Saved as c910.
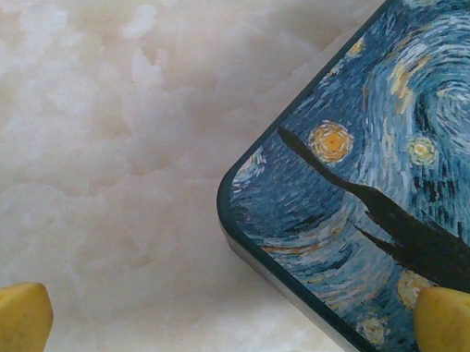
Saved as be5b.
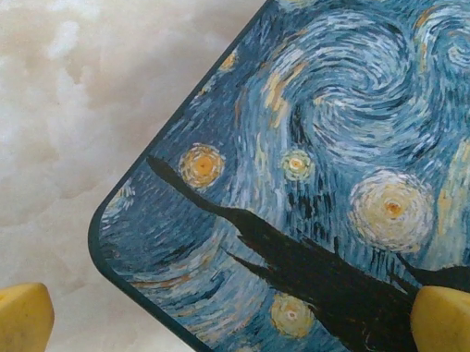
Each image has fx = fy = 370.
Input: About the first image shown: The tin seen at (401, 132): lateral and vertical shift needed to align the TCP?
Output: right 2.0 inches, up 1.4 inches
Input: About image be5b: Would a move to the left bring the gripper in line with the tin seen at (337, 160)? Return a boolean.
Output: false
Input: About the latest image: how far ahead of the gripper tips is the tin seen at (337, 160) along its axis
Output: 1.0 inches
